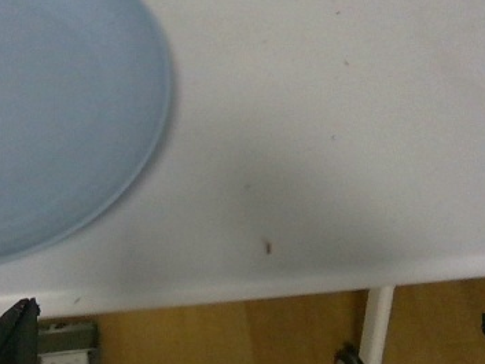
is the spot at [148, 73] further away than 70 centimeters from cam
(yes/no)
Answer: no
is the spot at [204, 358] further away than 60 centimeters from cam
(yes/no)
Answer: yes
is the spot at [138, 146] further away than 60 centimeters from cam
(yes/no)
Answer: no
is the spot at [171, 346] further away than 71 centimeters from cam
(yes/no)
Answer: yes
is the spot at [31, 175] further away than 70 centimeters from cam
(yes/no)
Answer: no
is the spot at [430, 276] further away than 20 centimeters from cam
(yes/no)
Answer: yes
